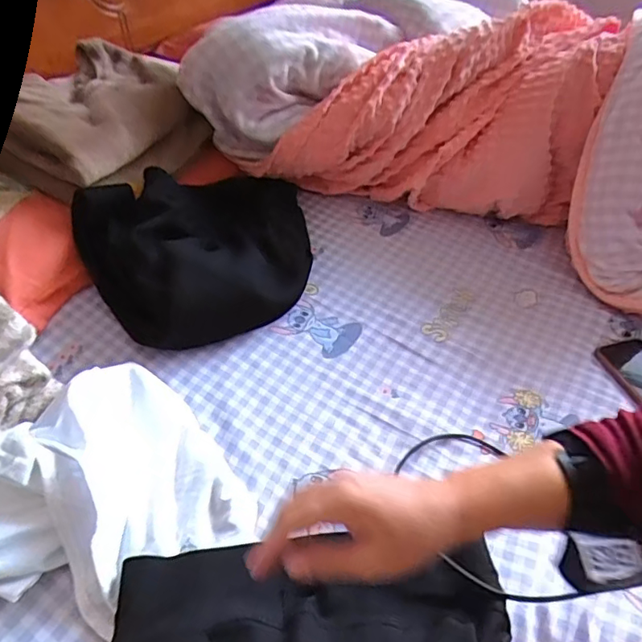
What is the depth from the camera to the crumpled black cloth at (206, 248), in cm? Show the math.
Opposite edges: (78, 253), (312, 253)
Physical size across the view ≈ 33.0 cm
Size in pixels = 312 − 78 = 234 px
Focal length ≈ 530 px
Depth = focal length × physical size / size in pixels = 530 × 33.0 / 234 = 74.7 cm
